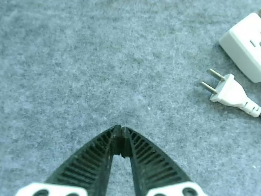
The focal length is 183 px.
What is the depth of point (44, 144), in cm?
14.1
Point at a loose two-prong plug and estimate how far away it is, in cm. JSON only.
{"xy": [228, 92], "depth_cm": 14.0}
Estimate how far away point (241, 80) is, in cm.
15.4
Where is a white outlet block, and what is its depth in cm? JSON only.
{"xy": [244, 43], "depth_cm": 13.8}
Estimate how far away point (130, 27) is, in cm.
16.0
